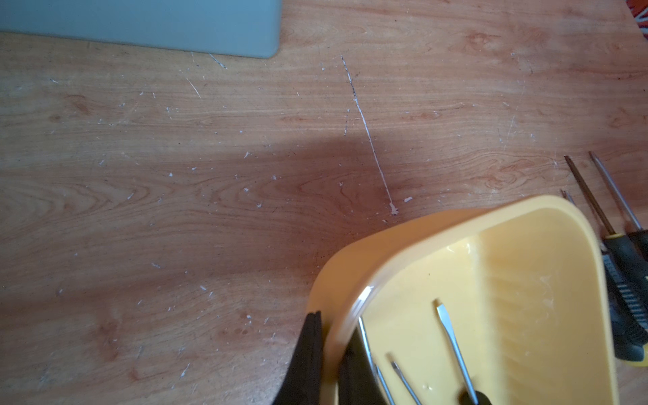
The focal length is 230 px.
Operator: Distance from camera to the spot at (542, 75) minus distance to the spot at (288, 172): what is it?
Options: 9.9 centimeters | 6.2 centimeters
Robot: 9.9 centimeters
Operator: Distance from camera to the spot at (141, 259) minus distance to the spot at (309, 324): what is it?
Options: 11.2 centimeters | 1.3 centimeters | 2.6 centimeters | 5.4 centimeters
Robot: 11.2 centimeters
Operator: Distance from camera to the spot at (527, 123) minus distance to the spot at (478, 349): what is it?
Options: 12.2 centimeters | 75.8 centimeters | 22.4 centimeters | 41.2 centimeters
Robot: 12.2 centimeters
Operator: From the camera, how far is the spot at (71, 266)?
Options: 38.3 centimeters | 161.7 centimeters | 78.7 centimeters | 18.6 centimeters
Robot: 18.6 centimeters
